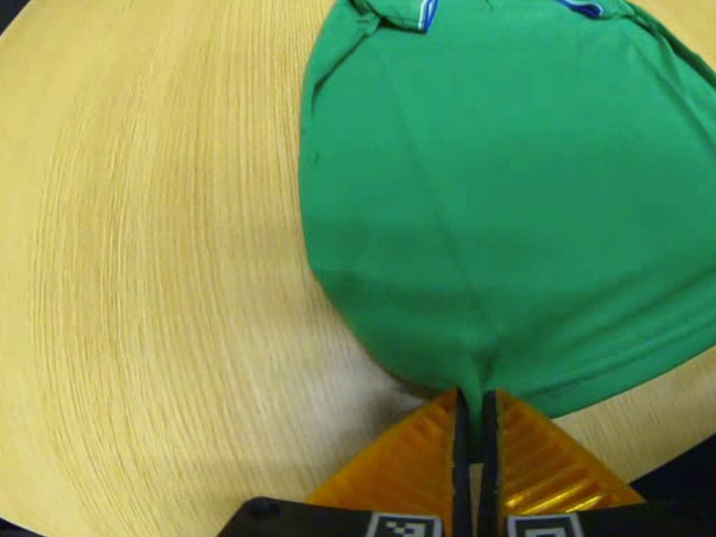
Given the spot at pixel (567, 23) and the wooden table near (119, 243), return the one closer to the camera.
Closer: the wooden table near (119, 243)
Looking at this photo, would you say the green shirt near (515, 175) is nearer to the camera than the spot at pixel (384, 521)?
No
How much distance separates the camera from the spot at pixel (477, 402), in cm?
Depth: 14.4 centimeters.
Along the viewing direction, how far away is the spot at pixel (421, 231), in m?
About 0.208 meters.
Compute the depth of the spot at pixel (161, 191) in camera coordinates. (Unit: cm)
That's 22.3 centimeters.
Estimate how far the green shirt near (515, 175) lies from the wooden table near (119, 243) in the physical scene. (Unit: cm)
Estimated: 22.1 centimeters.
